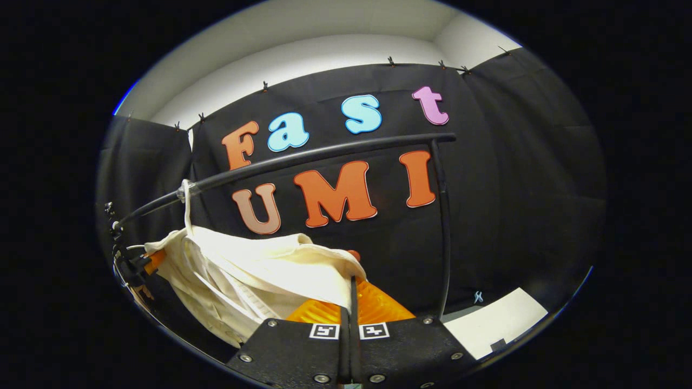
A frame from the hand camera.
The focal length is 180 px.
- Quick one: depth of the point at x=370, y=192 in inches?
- Roughly 33.3 in
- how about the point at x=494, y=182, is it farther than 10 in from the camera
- Yes
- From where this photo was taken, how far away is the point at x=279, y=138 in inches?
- Roughly 33.4 in
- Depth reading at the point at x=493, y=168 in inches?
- Roughly 29.8 in
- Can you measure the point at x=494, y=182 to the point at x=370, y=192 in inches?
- Roughly 31.5 in
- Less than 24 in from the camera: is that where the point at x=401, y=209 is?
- No
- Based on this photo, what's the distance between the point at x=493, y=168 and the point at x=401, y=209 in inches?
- Roughly 27.0 in
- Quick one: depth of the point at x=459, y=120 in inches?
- Roughly 29.6 in
